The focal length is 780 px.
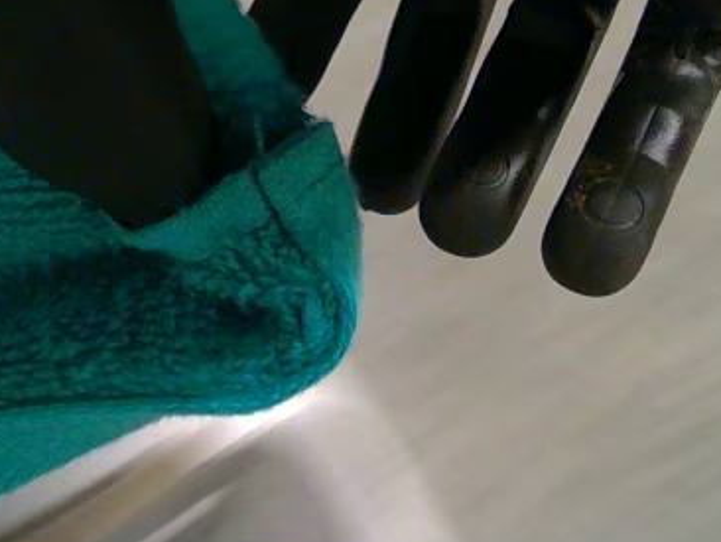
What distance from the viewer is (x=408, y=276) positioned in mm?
586

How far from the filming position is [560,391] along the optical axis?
575 millimetres

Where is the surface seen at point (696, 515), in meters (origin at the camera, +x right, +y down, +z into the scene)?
(0.247, 0.180, 0.569)

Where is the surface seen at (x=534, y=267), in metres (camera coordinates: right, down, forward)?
(0.125, -0.003, 0.560)

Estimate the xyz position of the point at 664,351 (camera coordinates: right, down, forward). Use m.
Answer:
(0.215, 0.057, 0.549)

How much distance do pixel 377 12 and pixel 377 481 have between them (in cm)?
34.7

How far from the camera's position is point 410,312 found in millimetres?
592

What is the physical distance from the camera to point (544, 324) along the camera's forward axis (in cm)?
56.7

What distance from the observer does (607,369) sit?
0.563m

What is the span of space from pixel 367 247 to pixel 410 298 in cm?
5.1

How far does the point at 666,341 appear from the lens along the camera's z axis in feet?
1.795

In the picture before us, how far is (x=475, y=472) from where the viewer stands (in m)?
0.607

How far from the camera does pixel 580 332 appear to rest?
1.843ft

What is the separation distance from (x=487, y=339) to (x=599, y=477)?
0.441ft

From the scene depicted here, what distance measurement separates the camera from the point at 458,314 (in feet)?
1.911

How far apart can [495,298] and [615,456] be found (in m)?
0.148

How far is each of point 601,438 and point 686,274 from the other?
13.6cm
